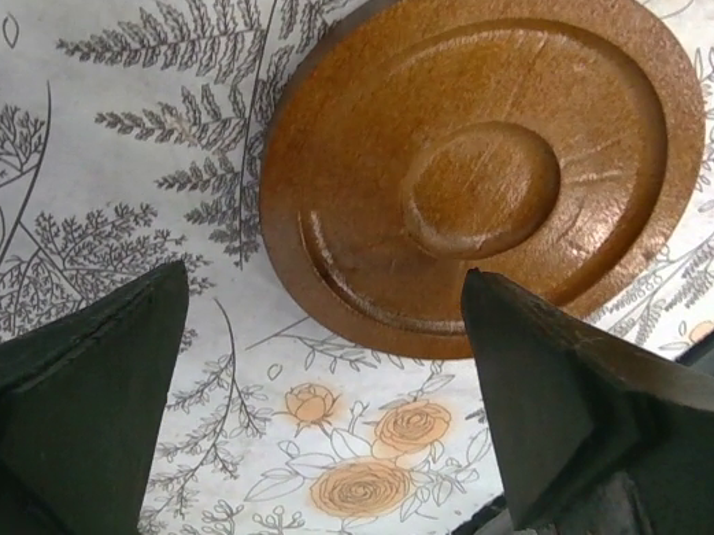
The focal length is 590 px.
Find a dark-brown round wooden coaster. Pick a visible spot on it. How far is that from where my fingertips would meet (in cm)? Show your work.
Where the fingertips would meet: at (327, 286), depth ~ 14.9 cm
Dark-brown round wooden coaster: at (488, 131), depth ~ 13.9 cm
Forward = object depth - fingertip depth = 13.9 - 14.9 = -1.0 cm
Right of the fingertips ~ 3.8 cm
Down from the fingertips ~ -3.8 cm
Straight-line distance = sqrt(forward**2 + right**2 + down**2) = sqrt((-1.0)**2 + 3.8**2 + (-3.8)**2) = 5.5 cm
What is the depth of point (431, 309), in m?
0.17
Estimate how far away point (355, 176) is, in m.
0.14
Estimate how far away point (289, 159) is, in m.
0.13
